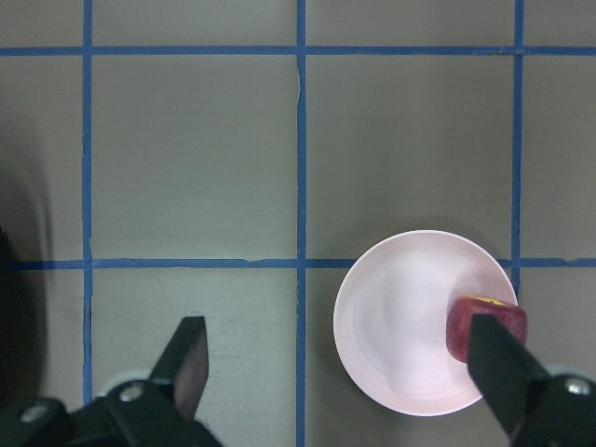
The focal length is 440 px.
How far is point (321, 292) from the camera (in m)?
0.483
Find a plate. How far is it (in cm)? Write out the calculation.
Position in the image: (398, 291)
Endpoints: (386, 406), (451, 234)
Size in pixels = √((451 - 386)² + (406 - 234)²) = 184 px
Actual size ≈ 19.4 cm
Distance from the camera = focal length · actual size / size in pixels = 440 · 19.4 / 184 = 46.4 cm
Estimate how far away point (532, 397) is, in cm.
10.6
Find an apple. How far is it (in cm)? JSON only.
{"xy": [468, 304], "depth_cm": 42.8}
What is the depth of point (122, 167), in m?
0.482
